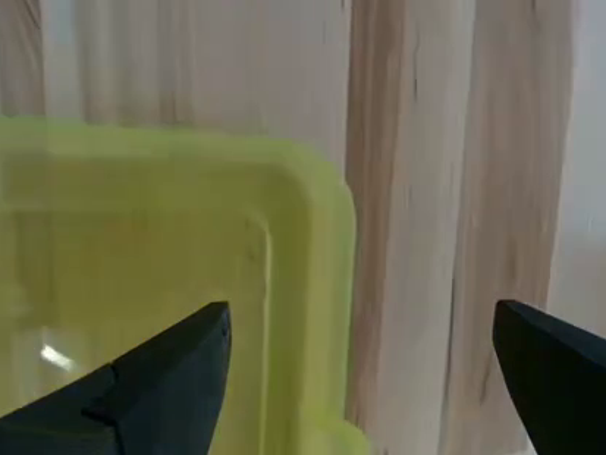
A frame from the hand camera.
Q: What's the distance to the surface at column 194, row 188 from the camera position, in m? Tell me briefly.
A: Looking through the camera, the surface at column 194, row 188 is about 0.150 meters away.
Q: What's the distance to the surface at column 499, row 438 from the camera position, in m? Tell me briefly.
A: Looking through the camera, the surface at column 499, row 438 is about 0.195 meters away.
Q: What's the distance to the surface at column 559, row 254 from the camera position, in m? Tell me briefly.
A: Looking through the camera, the surface at column 559, row 254 is about 0.190 meters away.
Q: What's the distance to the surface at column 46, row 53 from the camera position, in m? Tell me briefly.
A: Looking through the camera, the surface at column 46, row 53 is about 0.136 meters away.
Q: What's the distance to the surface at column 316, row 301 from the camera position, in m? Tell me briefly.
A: Looking through the camera, the surface at column 316, row 301 is about 0.166 meters away.
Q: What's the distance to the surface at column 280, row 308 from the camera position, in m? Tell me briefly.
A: Looking through the camera, the surface at column 280, row 308 is about 0.163 meters away.
